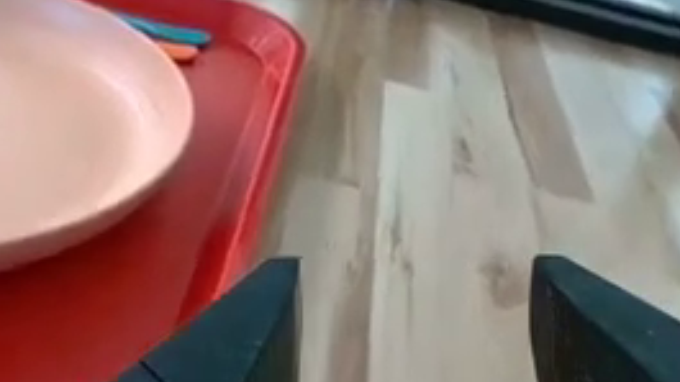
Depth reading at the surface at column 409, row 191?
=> 45.4 cm.
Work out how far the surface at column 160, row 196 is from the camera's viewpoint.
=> 39.3 cm.
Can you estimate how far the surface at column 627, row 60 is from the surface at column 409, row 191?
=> 36.3 cm.
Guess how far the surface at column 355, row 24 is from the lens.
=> 64.2 cm.
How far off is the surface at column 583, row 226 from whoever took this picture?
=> 46.6 cm.
